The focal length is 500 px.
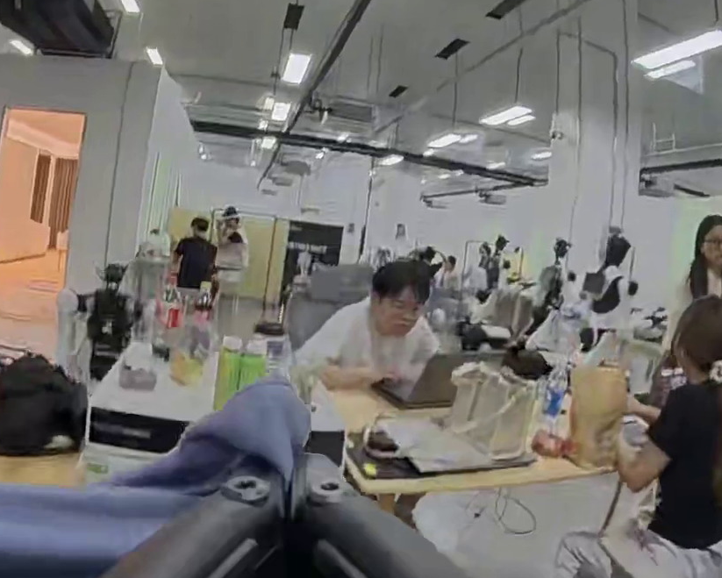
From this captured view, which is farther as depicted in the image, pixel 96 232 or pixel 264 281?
pixel 264 281

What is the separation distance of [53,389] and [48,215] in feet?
19.128

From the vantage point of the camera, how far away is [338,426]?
111.5 centimetres

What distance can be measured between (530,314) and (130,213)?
4.824m

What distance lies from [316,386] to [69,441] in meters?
0.624

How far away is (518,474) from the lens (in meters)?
1.208

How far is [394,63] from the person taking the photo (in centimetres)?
829.6

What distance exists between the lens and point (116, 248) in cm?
536.3

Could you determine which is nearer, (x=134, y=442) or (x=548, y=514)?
(x=134, y=442)

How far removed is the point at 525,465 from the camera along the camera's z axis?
1.253 meters

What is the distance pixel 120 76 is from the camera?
200.02 inches

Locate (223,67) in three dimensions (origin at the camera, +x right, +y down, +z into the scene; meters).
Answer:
(-2.284, -3.790, 7.706)

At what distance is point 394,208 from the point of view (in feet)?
26.062

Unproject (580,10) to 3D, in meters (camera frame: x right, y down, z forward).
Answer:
(2.749, -3.203, 5.039)

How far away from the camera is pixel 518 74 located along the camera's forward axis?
6956 millimetres

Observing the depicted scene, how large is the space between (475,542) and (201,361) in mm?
1601

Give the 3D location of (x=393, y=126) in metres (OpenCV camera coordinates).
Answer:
(0.607, -2.774, 8.305)

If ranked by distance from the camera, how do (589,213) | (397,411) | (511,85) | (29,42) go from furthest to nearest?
(511,85), (589,213), (29,42), (397,411)

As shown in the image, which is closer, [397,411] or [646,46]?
[397,411]

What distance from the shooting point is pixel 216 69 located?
25.215ft

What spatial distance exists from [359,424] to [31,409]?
2.918ft

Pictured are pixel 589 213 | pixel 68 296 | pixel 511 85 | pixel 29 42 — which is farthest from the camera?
pixel 511 85

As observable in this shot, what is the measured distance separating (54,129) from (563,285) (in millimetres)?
6267
